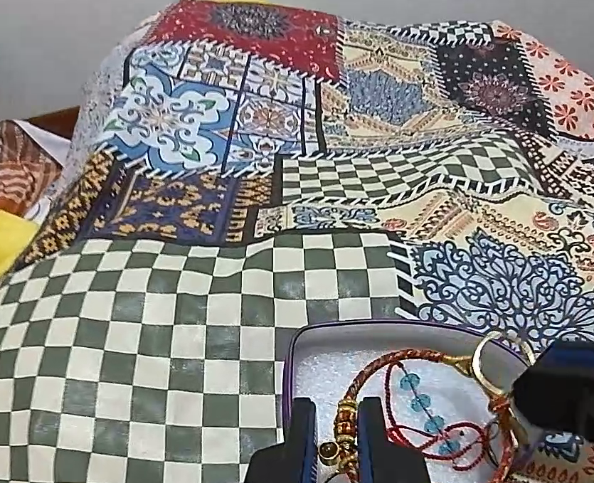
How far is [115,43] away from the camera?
118.4 cm

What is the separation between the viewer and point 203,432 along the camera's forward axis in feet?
0.515

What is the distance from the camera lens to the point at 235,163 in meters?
0.353

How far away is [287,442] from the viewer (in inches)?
3.64

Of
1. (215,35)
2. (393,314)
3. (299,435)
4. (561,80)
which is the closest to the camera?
(299,435)

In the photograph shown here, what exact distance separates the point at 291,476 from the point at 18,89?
1592 mm

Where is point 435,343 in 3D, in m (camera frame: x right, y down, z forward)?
(0.054, 0.040, 0.164)

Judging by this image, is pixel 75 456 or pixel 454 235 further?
pixel 454 235

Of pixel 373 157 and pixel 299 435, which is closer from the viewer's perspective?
pixel 299 435

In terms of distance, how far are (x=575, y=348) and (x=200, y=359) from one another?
14.1cm

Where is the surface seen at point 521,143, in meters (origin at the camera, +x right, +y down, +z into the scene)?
(0.197, -0.094, 0.348)

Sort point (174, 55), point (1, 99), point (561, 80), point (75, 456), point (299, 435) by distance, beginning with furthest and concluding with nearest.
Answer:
point (1, 99)
point (561, 80)
point (174, 55)
point (75, 456)
point (299, 435)

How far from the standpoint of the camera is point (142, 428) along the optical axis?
153 mm

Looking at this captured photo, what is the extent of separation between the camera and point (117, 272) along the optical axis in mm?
198

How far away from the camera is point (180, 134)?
374mm

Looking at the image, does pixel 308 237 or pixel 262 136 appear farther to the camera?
pixel 262 136

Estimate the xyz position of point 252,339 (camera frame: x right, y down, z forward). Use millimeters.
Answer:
(-19, 41, 183)

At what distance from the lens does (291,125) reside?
16.56 inches

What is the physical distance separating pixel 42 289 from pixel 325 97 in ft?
1.216

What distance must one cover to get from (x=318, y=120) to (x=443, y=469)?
1.218 feet

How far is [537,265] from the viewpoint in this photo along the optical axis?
218 millimetres

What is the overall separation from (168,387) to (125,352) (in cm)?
2.4

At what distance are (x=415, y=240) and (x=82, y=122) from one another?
0.397 metres
